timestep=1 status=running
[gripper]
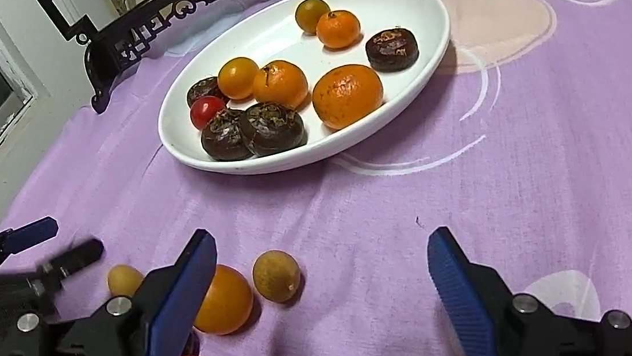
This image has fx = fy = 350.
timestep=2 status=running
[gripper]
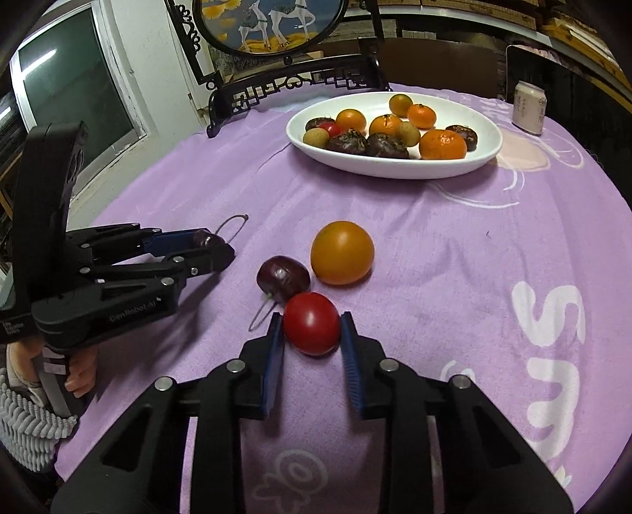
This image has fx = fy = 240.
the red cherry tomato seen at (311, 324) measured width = 28 mm
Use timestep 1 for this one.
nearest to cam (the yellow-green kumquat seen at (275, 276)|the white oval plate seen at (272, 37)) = The yellow-green kumquat
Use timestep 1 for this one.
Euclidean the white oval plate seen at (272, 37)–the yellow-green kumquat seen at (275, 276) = 277 mm
